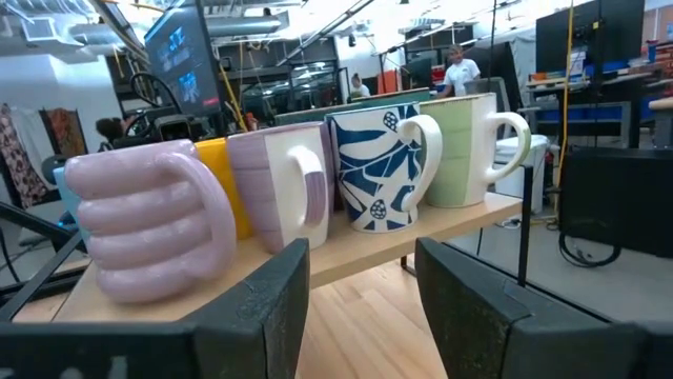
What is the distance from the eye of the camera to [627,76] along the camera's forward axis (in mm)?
2108

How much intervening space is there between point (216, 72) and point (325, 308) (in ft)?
2.71

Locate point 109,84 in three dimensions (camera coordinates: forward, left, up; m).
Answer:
(4.013, 2.680, 1.261)

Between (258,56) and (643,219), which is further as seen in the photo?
(258,56)

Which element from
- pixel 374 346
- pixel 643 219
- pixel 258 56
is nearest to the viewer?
pixel 374 346

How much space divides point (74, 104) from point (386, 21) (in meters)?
3.96

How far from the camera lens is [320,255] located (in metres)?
0.28

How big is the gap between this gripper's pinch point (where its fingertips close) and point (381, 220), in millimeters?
191

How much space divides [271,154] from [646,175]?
198.0 centimetres

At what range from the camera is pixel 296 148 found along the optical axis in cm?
25.5

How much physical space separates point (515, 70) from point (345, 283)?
4.00 meters

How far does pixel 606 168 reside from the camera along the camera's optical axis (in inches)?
65.51

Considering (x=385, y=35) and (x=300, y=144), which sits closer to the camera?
(x=300, y=144)

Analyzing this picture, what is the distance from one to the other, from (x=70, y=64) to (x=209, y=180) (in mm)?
4847

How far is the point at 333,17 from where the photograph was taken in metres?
4.40

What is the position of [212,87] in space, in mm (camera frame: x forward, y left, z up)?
(1028, 369, 312)

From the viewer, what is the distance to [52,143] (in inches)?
144.05

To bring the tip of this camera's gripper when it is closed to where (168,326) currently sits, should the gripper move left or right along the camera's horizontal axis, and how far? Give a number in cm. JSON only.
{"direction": "left", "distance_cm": 2.7}

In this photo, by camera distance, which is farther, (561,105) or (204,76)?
(561,105)

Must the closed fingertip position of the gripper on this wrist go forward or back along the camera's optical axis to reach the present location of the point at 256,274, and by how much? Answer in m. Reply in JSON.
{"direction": "back", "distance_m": 0.032}

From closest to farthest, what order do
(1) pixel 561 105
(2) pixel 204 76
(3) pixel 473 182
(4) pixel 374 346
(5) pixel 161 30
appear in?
1. (3) pixel 473 182
2. (4) pixel 374 346
3. (2) pixel 204 76
4. (5) pixel 161 30
5. (1) pixel 561 105

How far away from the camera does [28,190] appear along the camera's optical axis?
10.907 ft

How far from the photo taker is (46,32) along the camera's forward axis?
3.58m

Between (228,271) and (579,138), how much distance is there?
3743 mm

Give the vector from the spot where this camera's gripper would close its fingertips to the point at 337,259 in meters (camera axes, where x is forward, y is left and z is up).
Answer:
(0.160, 0.009, -0.036)

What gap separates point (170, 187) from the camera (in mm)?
223

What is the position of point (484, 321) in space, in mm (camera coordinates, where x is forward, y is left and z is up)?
(68, -30, -26)
